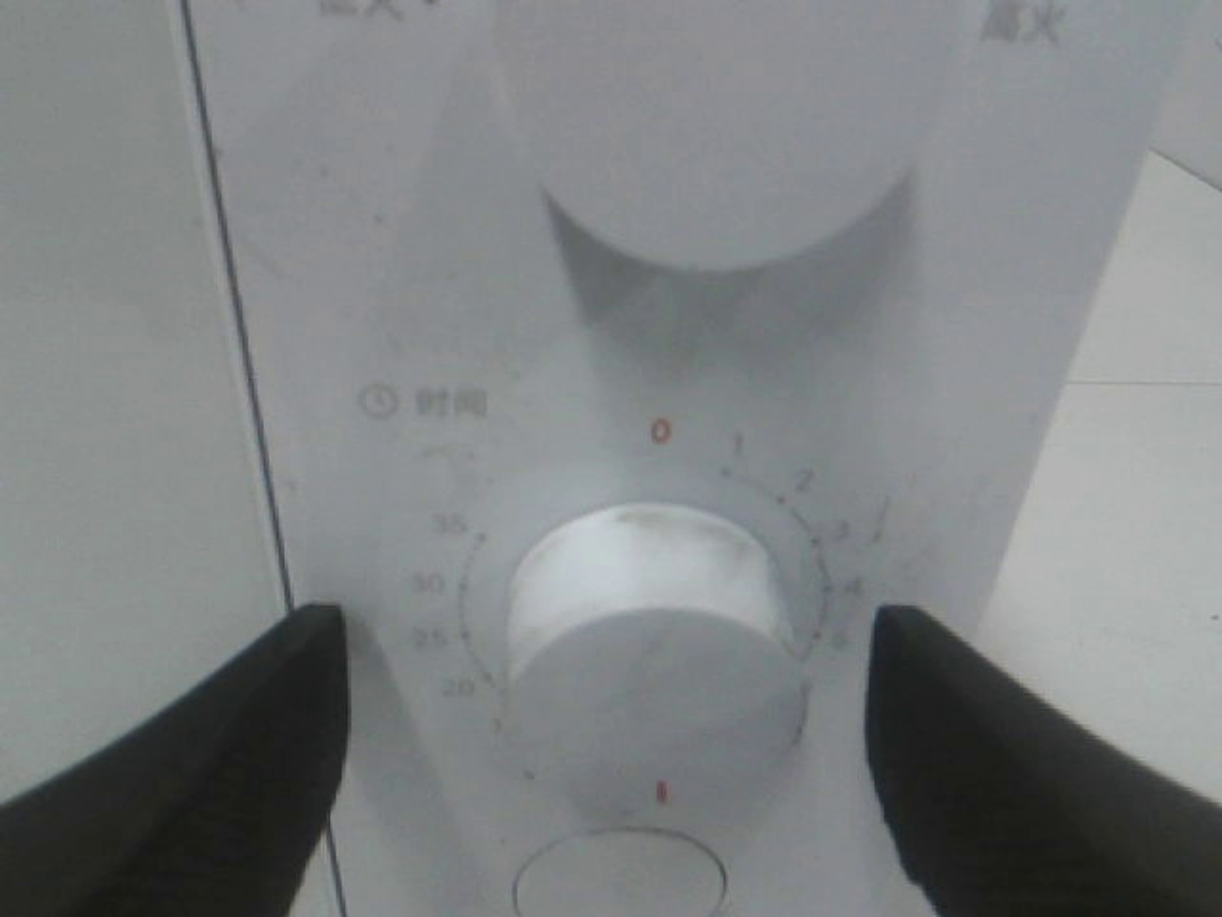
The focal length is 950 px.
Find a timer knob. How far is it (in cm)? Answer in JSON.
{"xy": [648, 614], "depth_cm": 10.5}
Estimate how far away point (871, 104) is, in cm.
7.7
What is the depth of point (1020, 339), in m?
0.108
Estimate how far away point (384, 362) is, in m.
0.106
